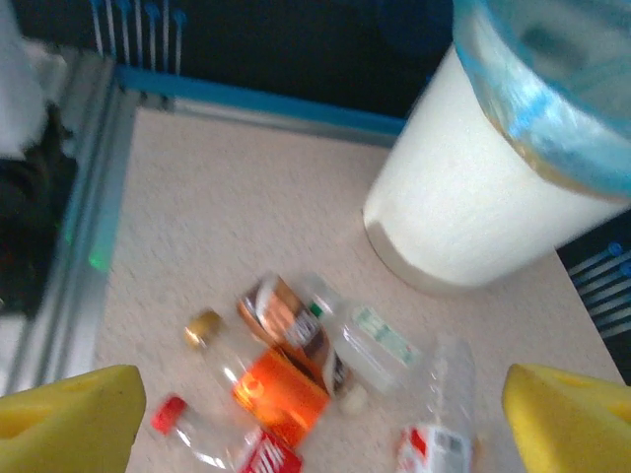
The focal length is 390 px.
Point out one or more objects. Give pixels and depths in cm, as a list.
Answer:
- orange-label bottle [281, 389]: 34.2 cm

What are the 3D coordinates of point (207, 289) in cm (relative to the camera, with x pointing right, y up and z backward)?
(-12.3, -5.5, -43.4)

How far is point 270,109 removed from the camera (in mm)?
660

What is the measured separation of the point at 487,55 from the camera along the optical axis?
31.9 cm

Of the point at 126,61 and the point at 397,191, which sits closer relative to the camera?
the point at 397,191

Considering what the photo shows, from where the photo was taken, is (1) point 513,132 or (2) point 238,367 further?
(2) point 238,367

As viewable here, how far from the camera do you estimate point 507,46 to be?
30.9cm

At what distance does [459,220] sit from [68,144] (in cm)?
47.9

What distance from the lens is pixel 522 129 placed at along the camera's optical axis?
31.1cm

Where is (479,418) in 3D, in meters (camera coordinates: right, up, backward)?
(0.194, -0.212, -0.457)

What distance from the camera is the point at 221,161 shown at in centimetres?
54.2

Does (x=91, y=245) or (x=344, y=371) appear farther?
(x=91, y=245)

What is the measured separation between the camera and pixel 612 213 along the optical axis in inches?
13.98

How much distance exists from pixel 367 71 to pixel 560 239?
1.397ft

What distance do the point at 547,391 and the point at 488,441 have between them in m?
0.446

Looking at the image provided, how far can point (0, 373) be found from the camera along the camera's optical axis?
1.082ft

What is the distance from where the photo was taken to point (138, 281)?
413 mm

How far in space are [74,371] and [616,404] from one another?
404 mm
